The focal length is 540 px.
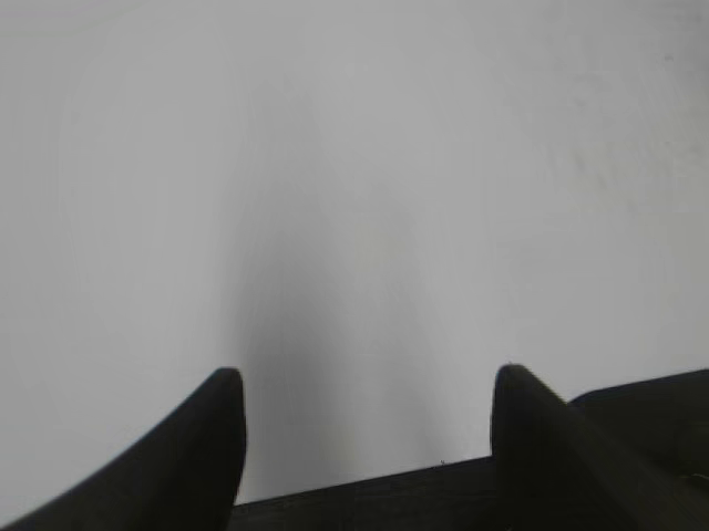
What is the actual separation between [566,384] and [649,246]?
103 mm

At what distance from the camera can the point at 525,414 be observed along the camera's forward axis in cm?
9.8

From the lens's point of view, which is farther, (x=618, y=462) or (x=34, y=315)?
(x=34, y=315)

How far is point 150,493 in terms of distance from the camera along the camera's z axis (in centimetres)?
7.4

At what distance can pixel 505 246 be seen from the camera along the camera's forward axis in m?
0.350

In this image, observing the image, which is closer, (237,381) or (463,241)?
(237,381)

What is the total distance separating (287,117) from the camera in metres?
0.408

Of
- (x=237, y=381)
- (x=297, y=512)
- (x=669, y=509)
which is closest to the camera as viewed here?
(x=669, y=509)

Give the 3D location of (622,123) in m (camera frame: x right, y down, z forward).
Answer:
(0.182, -0.084, 0.373)

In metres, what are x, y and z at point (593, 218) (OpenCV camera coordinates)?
(0.153, -0.019, 0.351)

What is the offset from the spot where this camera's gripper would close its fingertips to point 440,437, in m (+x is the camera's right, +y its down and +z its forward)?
(0.046, 0.073, 0.191)

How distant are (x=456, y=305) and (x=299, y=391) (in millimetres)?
110

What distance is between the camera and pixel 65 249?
0.388m

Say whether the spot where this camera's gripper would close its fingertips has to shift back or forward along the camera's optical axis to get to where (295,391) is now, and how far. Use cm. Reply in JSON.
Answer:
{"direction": "forward", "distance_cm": 21.1}

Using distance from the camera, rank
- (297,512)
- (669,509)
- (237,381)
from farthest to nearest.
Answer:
(297,512) → (237,381) → (669,509)

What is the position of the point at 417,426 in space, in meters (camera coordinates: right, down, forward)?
(0.036, 0.103, 0.315)

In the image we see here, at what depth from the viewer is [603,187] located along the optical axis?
1.173 feet

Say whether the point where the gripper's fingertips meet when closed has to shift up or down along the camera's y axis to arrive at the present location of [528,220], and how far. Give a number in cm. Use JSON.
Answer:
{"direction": "up", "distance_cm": 5.3}

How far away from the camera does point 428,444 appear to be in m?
0.310

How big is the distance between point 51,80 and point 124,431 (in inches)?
11.62

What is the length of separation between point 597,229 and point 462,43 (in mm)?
174

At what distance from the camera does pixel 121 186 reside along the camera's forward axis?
40.2 centimetres

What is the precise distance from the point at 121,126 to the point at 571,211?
334 millimetres

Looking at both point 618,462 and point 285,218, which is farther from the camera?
point 285,218

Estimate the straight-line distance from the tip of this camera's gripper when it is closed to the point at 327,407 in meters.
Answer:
0.215

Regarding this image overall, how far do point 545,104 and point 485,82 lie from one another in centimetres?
4.5

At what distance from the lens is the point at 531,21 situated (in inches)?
16.31
